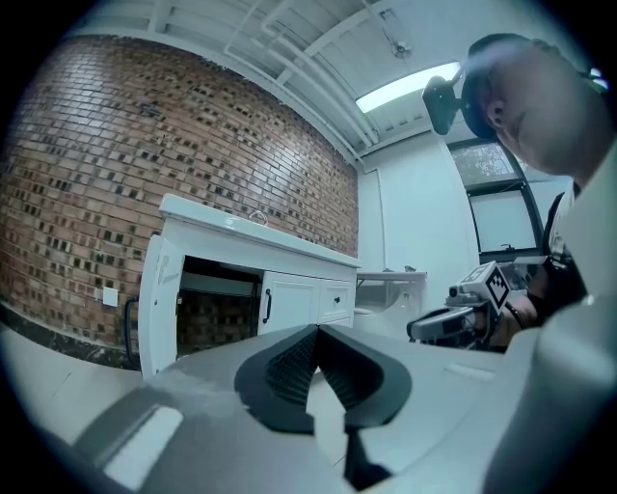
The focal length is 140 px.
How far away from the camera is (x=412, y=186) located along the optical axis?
64.59 inches

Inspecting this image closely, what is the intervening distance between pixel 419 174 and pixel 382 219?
0.843 m

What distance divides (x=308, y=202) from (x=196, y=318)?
1199 millimetres

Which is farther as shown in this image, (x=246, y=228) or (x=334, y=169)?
(x=334, y=169)

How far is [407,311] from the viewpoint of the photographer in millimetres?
1031

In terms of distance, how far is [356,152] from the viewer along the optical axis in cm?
214.0

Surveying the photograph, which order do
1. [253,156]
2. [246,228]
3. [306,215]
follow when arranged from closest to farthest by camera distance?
[246,228]
[253,156]
[306,215]

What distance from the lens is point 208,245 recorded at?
381mm

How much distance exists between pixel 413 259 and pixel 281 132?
1927 millimetres

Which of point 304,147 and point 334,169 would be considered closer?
point 304,147

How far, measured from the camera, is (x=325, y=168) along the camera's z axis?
153.0cm

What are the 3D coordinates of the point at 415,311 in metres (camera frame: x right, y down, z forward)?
(0.910, 0.546, 1.049)

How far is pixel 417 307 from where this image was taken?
3.436 ft

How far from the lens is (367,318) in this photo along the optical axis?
1050 millimetres

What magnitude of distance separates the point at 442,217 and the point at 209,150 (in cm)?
227.3

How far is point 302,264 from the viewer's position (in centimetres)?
63.2

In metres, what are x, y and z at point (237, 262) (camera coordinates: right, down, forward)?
(-0.234, 0.047, 0.438)
